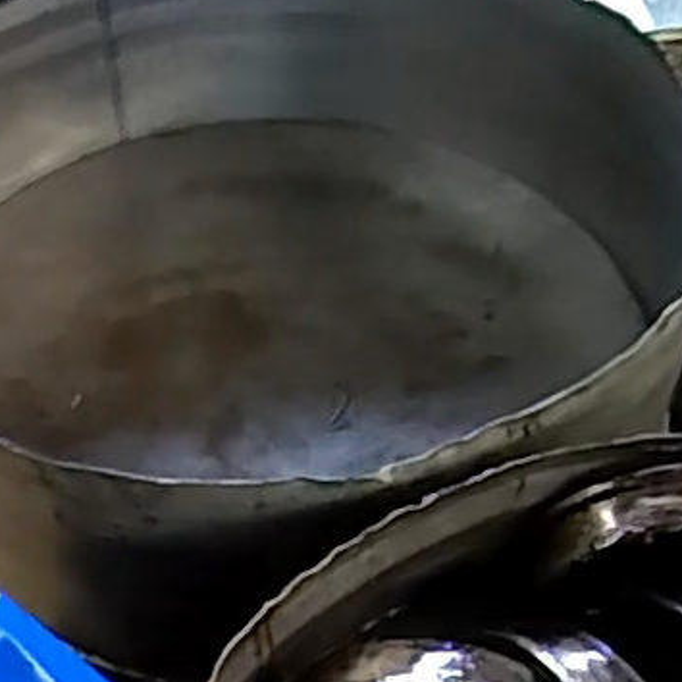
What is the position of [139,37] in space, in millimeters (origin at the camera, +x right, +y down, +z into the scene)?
(-179, -269, 1006)

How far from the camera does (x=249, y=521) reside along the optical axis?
0.557 m

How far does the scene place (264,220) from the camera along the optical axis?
101.3cm

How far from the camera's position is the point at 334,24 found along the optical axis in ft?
3.257

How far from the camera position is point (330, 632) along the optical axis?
0.546 m

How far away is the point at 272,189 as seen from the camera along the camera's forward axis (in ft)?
3.394

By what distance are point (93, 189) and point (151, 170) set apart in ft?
0.194

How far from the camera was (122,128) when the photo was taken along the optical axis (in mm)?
1050

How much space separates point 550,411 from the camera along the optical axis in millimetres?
575

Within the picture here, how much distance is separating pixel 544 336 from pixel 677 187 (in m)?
0.167

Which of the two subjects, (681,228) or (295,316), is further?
(295,316)

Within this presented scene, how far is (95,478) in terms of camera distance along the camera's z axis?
1.786 ft

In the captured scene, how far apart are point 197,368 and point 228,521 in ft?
1.072

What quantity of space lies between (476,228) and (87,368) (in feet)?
1.125

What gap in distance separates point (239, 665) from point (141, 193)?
24.67 inches

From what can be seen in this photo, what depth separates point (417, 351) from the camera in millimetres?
878

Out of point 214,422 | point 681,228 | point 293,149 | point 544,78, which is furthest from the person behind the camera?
point 293,149

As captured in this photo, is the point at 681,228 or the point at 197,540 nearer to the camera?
the point at 197,540

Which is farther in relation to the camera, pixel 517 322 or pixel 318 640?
pixel 517 322

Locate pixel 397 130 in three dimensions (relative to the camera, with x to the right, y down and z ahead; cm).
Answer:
(4.8, -18.8, 103.8)

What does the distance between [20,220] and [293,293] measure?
0.258 m

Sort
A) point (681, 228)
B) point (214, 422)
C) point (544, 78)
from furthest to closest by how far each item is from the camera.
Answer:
point (544, 78) > point (214, 422) > point (681, 228)

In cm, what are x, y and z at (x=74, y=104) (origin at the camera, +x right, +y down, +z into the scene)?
(-23.8, -21.1, 100.2)
